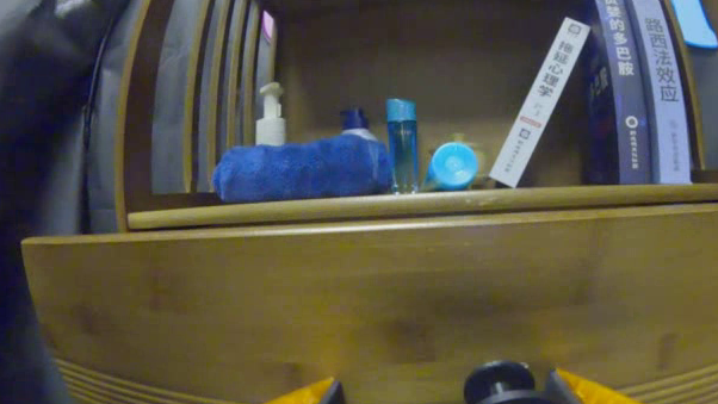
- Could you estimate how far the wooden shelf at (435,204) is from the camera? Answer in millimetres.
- approximately 240 millimetres
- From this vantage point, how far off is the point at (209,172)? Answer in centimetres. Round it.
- approximately 43 centimetres
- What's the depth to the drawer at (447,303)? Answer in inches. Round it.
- approximately 6 inches
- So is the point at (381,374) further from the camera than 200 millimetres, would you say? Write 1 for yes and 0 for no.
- 0
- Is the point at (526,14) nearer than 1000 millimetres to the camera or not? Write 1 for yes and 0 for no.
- 1
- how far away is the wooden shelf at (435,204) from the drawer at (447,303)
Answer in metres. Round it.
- approximately 0.11 metres
